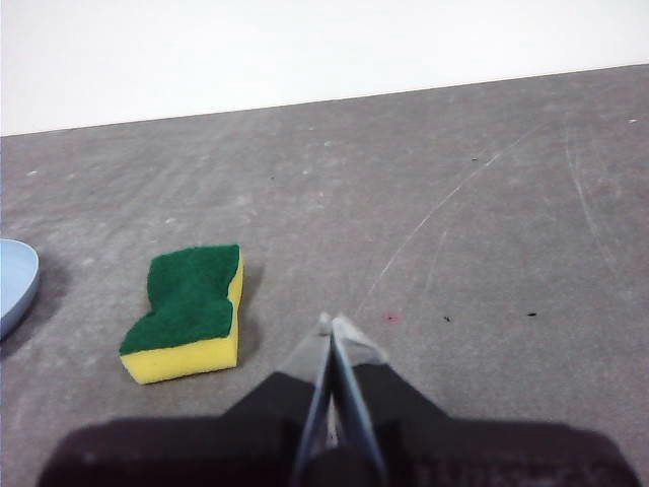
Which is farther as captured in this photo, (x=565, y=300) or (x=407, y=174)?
(x=407, y=174)

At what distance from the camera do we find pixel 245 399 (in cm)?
8.6

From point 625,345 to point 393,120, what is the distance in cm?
44.7

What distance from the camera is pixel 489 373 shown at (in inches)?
10.22

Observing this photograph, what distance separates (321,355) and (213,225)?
0.37 meters

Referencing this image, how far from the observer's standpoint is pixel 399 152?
0.54 m

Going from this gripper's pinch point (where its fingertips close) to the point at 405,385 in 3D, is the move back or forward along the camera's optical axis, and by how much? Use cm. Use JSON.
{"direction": "back", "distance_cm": 4.1}

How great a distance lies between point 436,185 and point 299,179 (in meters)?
0.15

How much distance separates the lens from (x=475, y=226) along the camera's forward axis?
0.39m

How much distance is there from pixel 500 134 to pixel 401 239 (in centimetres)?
24.4

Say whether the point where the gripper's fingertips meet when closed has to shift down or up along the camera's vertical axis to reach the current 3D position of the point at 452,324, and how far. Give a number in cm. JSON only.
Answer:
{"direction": "down", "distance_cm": 2.7}

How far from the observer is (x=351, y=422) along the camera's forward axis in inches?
3.81

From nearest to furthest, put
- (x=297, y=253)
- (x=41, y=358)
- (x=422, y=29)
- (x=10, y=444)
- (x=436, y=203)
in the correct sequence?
(x=10, y=444), (x=41, y=358), (x=297, y=253), (x=436, y=203), (x=422, y=29)

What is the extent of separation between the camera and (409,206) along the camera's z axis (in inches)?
16.89

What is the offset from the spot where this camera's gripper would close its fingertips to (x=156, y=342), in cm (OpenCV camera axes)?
(-10.4, 3.3, 13.8)

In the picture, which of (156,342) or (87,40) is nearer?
(156,342)

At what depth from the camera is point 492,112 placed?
60.7 centimetres

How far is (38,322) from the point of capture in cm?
35.7

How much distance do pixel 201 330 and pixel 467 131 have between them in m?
0.42

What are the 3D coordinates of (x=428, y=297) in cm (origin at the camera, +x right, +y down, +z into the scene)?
(6.7, 3.9, 31.8)

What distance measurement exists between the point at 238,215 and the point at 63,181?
305 millimetres

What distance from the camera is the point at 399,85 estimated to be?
73.1 centimetres

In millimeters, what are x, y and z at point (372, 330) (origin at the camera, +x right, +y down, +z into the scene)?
(26, 58, 300)

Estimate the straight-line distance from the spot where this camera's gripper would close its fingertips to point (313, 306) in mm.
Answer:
196

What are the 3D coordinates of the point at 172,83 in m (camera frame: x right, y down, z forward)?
(-0.264, -0.262, 0.759)

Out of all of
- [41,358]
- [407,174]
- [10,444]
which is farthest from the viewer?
[407,174]

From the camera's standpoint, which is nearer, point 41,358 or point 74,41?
point 41,358
